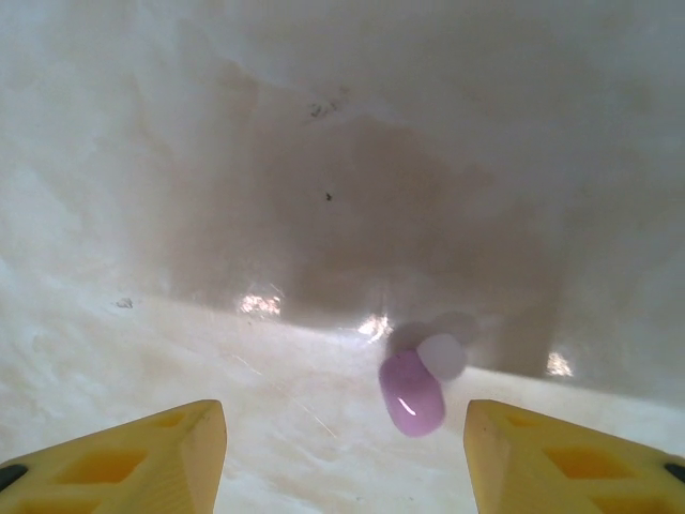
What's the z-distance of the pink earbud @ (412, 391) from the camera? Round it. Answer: The pink earbud @ (412, 391) sits about 11 centimetres away.
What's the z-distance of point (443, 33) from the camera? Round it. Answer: Point (443, 33) sits about 8 centimetres away.
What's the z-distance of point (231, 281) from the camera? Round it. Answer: Point (231, 281) sits about 11 centimetres away.
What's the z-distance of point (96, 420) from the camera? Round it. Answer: Point (96, 420) sits about 15 centimetres away.
